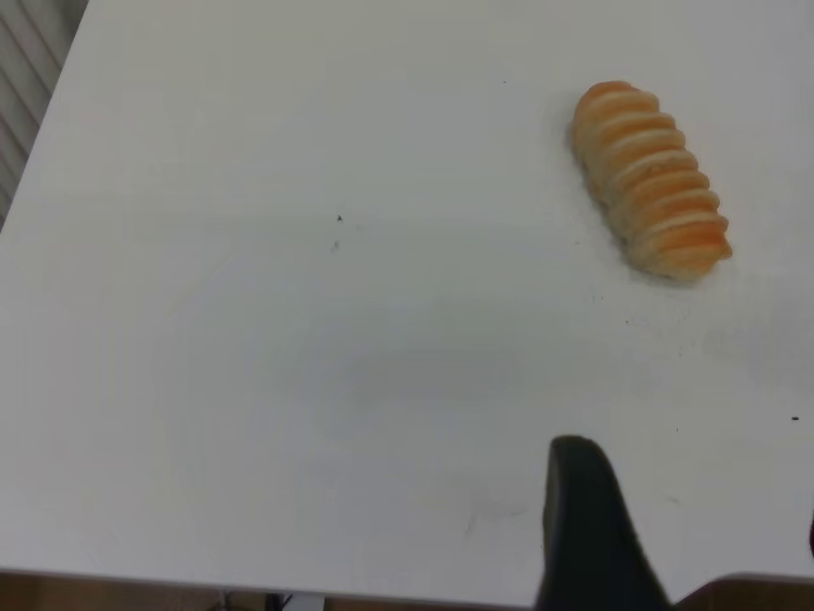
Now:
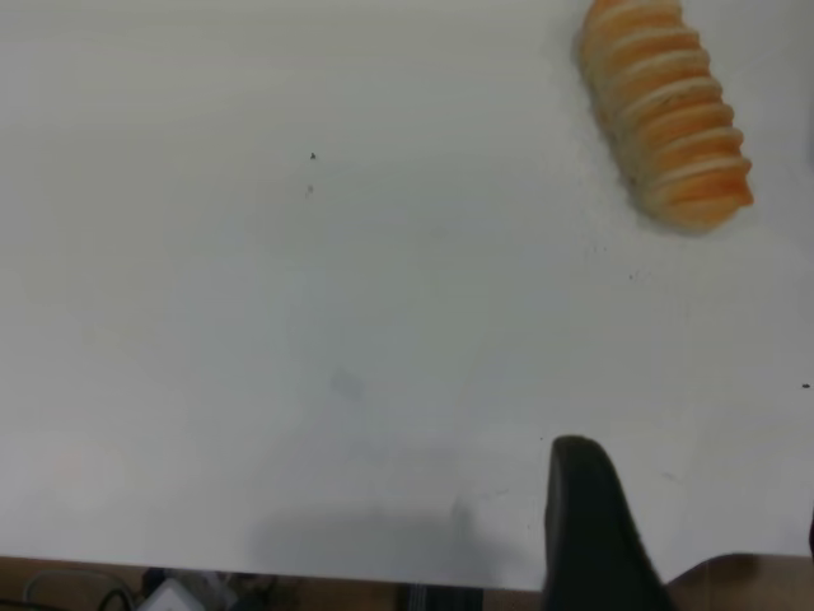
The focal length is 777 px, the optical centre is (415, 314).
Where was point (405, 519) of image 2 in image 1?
[419, 539]
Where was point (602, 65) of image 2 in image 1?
[592, 144]
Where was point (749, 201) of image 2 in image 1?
[729, 253]
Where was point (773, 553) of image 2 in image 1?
[776, 575]
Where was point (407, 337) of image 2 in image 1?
[422, 372]
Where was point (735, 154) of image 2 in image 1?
[713, 212]
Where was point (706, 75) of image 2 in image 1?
[683, 150]
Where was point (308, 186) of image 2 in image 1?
[334, 242]
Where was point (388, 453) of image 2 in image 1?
[403, 476]
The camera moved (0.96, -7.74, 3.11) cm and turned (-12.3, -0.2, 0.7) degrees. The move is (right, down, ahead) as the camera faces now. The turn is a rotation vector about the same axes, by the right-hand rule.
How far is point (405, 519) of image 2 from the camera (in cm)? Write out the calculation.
In image 1: (419, 539)
Lens distortion: small
Corrected for the turn = (419, 539) rotated by (12.3, 0.2, -0.7) degrees = (423, 366)
Disparity in y = 366 - 519 = -153 px
Pixels from centre = 366 - 314 = 52 px
Depth = (focal length * move down - pixels from centre * move ahead) / disparity = (777 * (-7.74) - 52 * 3.11) / (-153) = (-6013.98 - 161.72) / (-153) = -6175.7 / (-153) = 40.4 cm
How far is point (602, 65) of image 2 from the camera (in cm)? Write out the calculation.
In image 1: (592, 144)
Lens distortion: small
Corrected for the turn = (592, 144) rotated by (12.3, 0.2, -0.7) degrees = (605, -45)
Disparity in y = -45 - 65 = -110 px
Pixels from centre = -45 - 314 = -359 px
Depth = (focal length * move down - pixels from centre * move ahead) / disparity = (777 * (-7.74) - (-359) * 3.11) / (-110) = (-6013.98 - (-1116.49)) / (-110) = -4897.49 / (-110) = 44.5 cm
